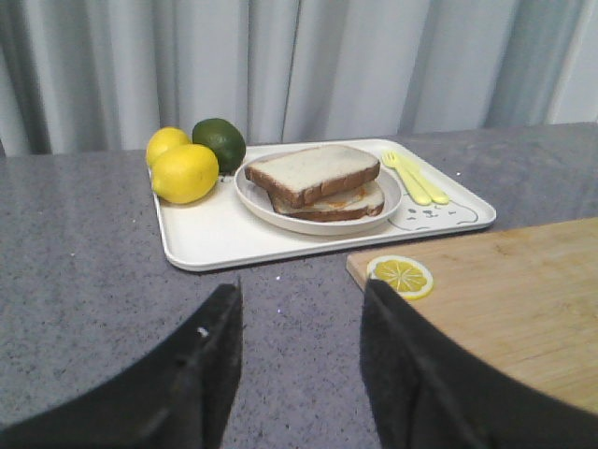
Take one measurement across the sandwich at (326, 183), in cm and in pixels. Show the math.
Physical span: about 12.3 cm
Edges: (266, 191), (375, 177)
Span in the image = sqrt((375 - 266)^2 + (191 - 177)^2) = 110 px
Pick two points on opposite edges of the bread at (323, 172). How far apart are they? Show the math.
Physical span: about 13.7 cm
Edges: (263, 187), (378, 160)
Span in the image = sqrt((378 - 263)^2 + (187 - 160)^2) = 118 px
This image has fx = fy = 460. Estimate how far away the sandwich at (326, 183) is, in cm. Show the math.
Depth = focal length * physical span / span in the image = 460 * 12.3 / 110 = 51.4 cm
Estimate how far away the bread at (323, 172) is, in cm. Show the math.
Depth = focal length * physical span / span in the image = 460 * 13.7 / 118 = 53.4 cm
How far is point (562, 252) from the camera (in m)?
0.464
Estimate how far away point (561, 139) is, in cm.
81.7
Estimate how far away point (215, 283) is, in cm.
40.8
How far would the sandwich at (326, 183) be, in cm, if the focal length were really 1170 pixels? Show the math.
Depth = focal length * physical span / span in the image = 1170 * 12.3 / 110 = 130.8 cm
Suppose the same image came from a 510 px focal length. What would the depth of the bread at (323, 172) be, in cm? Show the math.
Depth = focal length * physical span / span in the image = 510 * 13.7 / 118 = 59.2 cm
